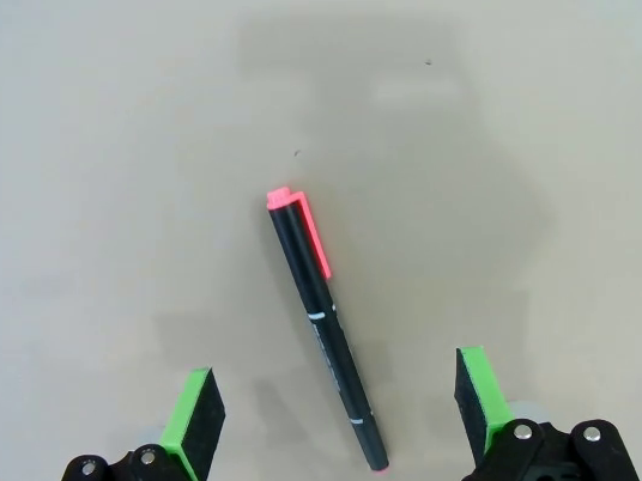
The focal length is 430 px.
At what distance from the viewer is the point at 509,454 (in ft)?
0.284

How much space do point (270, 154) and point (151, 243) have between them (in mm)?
63

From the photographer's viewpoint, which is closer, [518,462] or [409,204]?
[518,462]

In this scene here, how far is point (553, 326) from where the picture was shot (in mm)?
164

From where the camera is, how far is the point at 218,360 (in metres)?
0.184

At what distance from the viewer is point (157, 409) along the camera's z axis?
0.197 meters

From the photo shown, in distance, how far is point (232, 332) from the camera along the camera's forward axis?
0.589ft

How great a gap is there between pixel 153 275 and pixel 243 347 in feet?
0.162

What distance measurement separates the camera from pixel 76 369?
7.77 inches

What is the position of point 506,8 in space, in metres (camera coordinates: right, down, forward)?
(0.067, -0.086, 0.134)

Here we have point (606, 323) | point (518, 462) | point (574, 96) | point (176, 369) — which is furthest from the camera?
point (176, 369)

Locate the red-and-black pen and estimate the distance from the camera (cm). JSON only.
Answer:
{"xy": [322, 329], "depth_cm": 16.1}

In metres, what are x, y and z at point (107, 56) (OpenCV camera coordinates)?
(-0.088, -0.076, 0.154)

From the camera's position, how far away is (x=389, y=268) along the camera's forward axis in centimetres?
16.5

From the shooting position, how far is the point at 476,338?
169 millimetres

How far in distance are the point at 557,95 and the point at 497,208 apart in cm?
5.0

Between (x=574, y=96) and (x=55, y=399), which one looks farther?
(x=55, y=399)

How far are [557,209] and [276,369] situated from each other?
134 millimetres
